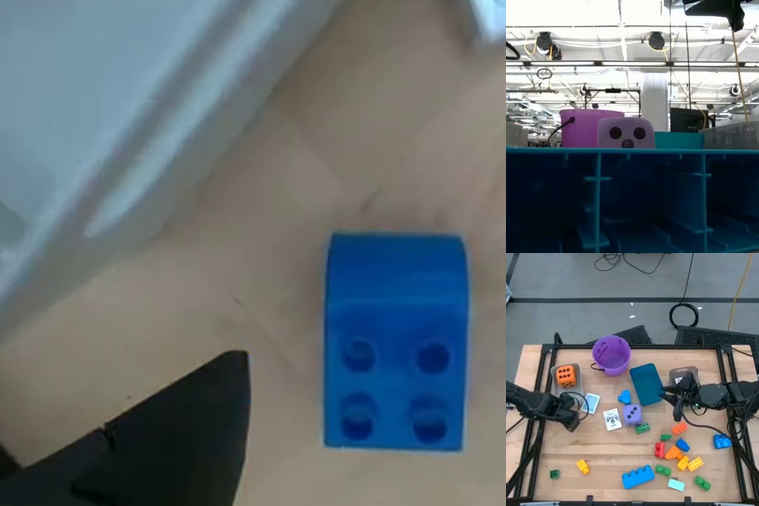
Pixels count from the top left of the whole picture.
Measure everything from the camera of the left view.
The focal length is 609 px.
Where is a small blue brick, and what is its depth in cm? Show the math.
Position in the image: (394, 341)
Edge pixels: (393, 449), (399, 235)
Apparent size = sqrt((399 - 393)^2 + (449 - 235)^2) = 214 px
Actual size ≈ 4.9 cm
Depth = focal length * actual size / apparent size = 609 * 4.9 / 214 = 13.9 cm
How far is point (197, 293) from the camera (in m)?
0.157
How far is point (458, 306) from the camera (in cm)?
13.1
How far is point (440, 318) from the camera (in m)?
0.132
